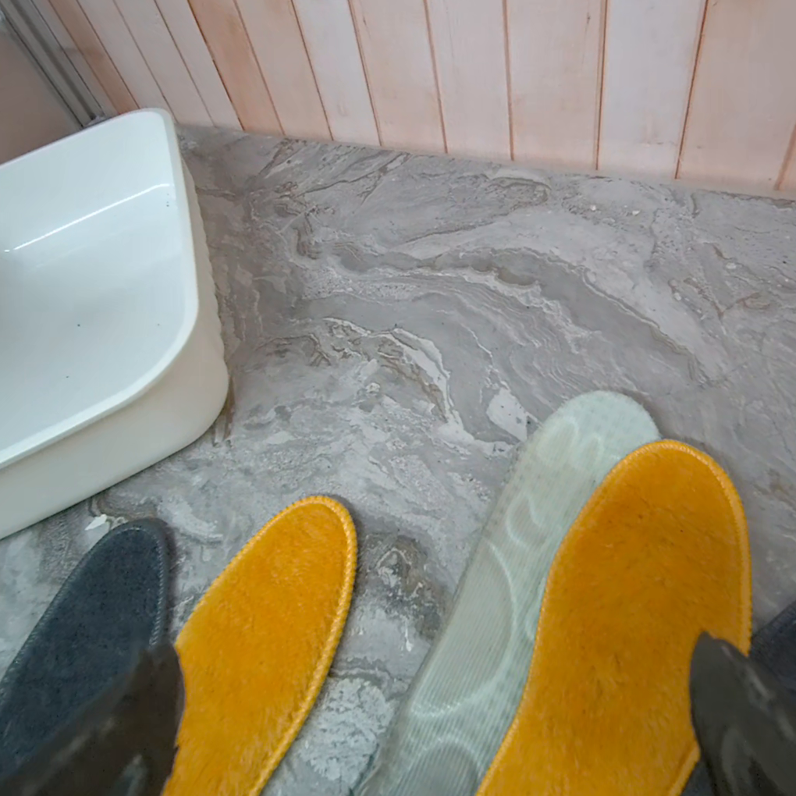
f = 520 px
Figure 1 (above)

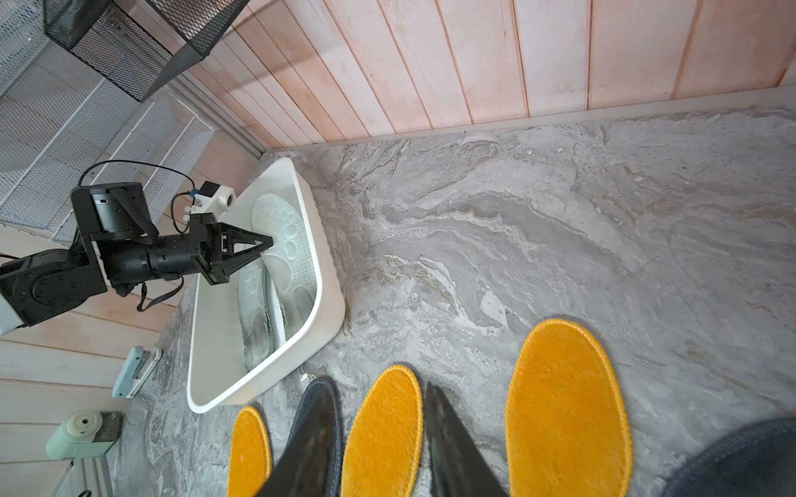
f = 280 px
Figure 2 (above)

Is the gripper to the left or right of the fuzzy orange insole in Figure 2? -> Left
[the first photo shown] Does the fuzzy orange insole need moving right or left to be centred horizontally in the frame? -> Right
